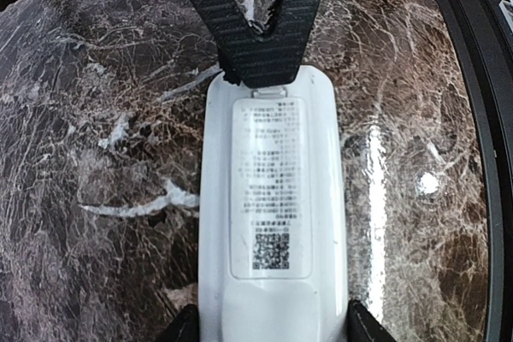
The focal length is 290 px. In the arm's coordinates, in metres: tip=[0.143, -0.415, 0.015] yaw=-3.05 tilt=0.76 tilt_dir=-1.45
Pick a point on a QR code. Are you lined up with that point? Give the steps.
QR code: at (270, 250)
Spot straight below the gripper: (273, 317)
Error right in the picture ~ 0.000 m
Error up in the picture ~ 0.023 m
Picture right, in the arm's axes = (cos(yaw), sin(yaw)) = (cos(-3.05), sin(-3.05)) = (-0.996, -0.091)
Picture up, in the arm's axes = (-sin(yaw), cos(yaw)) = (0.091, -0.996)
Move = error right * picture right + error up * picture up = 0.000 * (-0.996, -0.091) + 0.023 * (0.091, -0.996) = (0.002, -0.023) m
Target = tip + move = (0.143, -0.415) + (0.002, -0.023) = (0.145, -0.438) m
Distance to move = sqrt(0.002**2 + (-0.023)**2) = 0.023 m
Lined up (within 0.02 m)? 0.023 >= 0.02, so no
